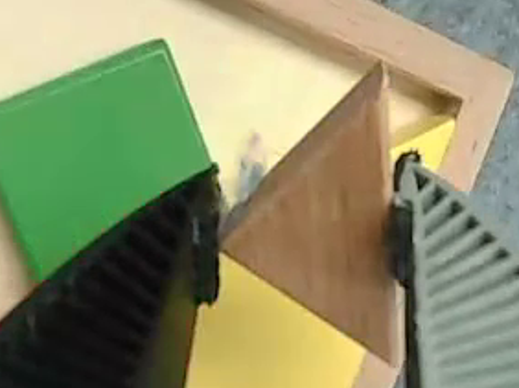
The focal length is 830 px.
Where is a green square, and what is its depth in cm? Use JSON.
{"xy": [87, 146], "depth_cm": 13.9}
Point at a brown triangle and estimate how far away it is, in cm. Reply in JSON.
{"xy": [308, 230], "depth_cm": 11.5}
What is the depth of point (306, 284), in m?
0.119
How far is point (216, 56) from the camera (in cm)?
15.4
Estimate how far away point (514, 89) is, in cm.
17.9
